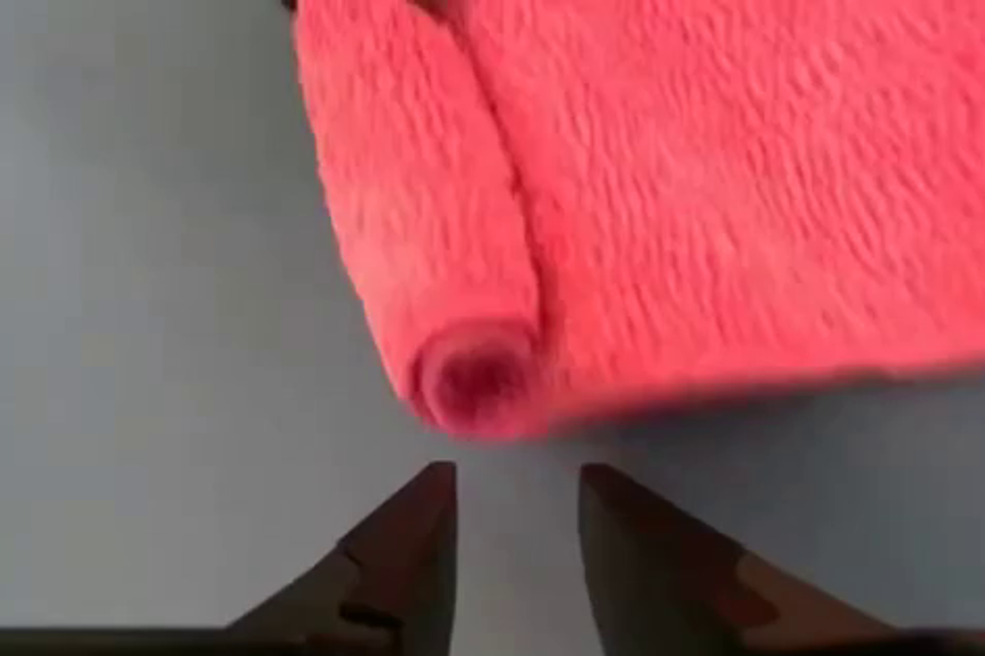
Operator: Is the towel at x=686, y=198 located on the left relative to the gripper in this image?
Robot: No.
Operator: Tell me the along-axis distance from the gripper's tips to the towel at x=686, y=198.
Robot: 1.2 inches.
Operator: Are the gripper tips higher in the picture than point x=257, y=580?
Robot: Yes.
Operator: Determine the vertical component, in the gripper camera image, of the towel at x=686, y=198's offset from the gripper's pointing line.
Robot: Up by 1.7 inches.
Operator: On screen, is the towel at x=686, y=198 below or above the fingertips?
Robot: Above.
